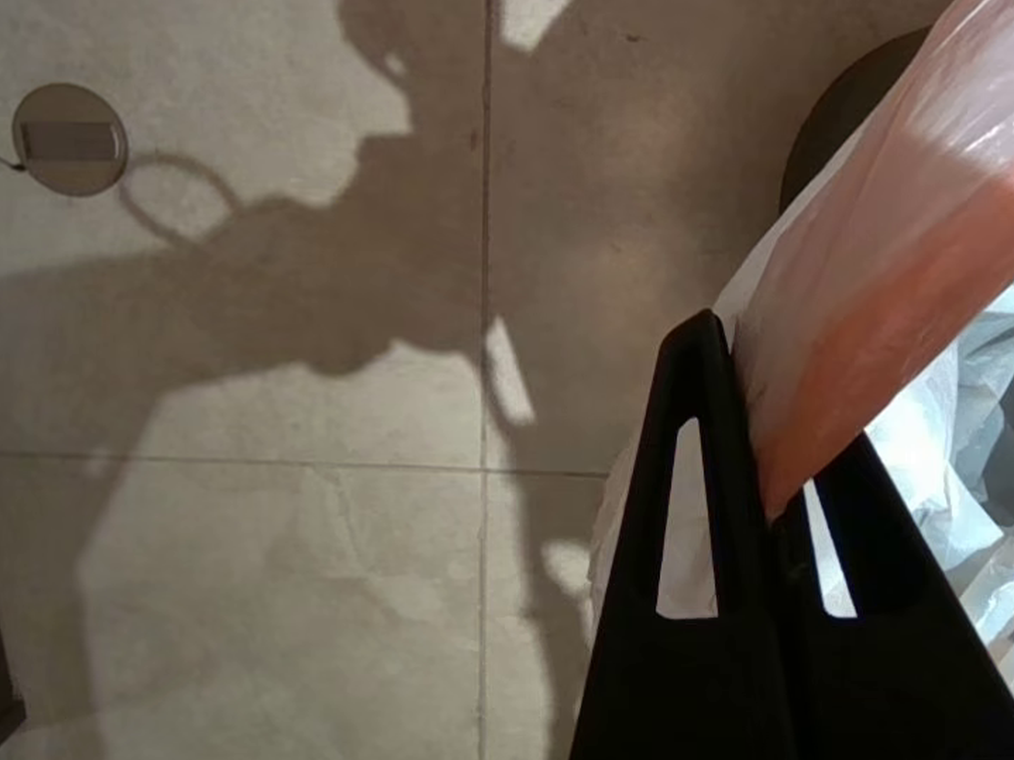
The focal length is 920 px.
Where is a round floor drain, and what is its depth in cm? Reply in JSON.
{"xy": [71, 148], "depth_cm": 50.5}
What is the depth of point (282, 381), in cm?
54.8
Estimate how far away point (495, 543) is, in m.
0.583
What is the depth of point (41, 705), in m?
0.604
